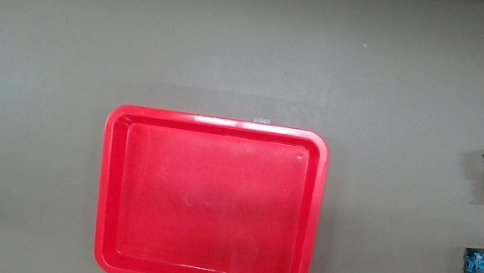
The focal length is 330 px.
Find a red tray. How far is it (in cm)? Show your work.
Location: (209, 208)
Edge pixels: (99, 188), (317, 220)
Apparent size = sqrt((317 - 99)^2 + (220 - 188)^2) = 220 px
Physical size: about 32.9 cm
Depth = focal length * physical size / apparent size = 330 * 32.9 / 220 = 49.4 cm
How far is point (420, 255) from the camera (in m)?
0.494
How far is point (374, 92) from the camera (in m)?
0.471
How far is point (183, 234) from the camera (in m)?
0.519
